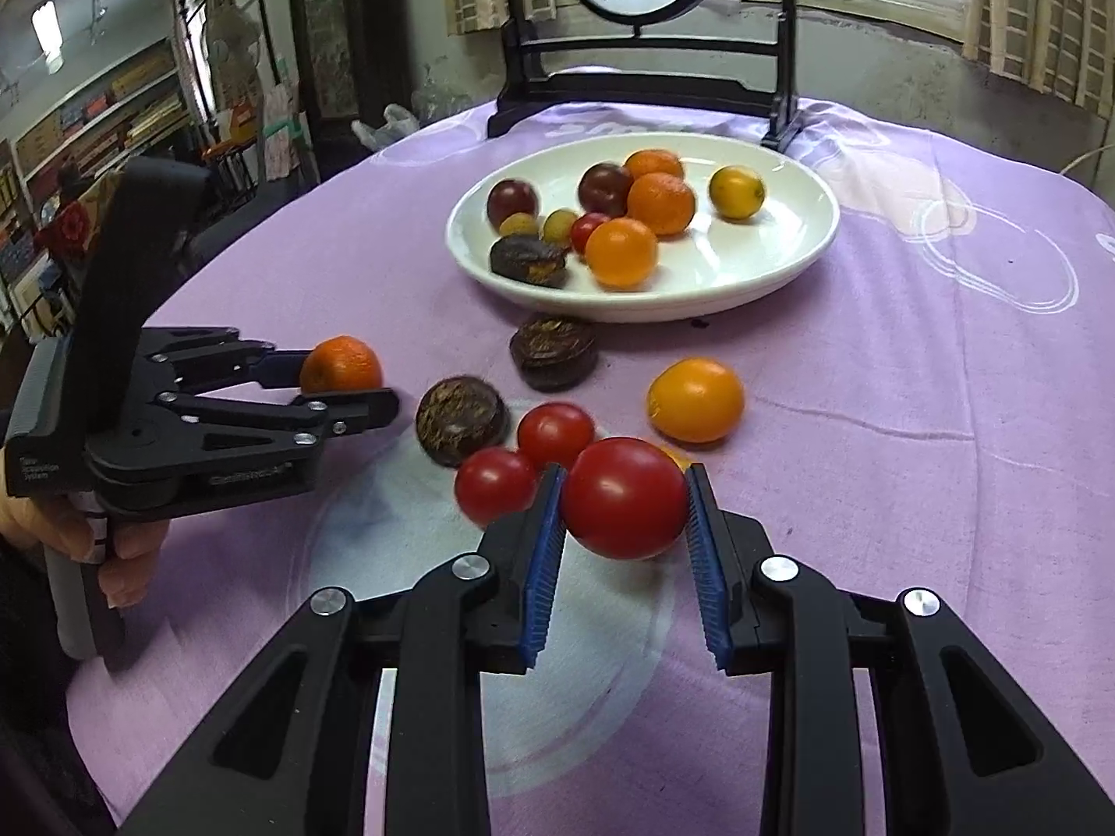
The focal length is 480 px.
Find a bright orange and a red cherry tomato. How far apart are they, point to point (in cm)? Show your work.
Bright orange: pixel (695, 404), depth ≈ 18.3 cm
Red cherry tomato: pixel (625, 502), depth ≈ 10.4 cm
Offset in the image plane ≈ 3.0 cm
Depth offset = 18.3 - 10.4 = 7.9 cm
Distance = √(offset in the image plane² + depth offset²) = √(3.0² + 7.9²) = 8.5 cm
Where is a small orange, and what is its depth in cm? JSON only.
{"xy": [340, 365], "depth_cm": 18.7}
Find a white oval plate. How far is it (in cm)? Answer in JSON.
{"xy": [721, 267], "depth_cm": 27.7}
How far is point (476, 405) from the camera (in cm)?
19.8
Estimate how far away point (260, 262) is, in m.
0.35
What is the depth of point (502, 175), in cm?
35.5
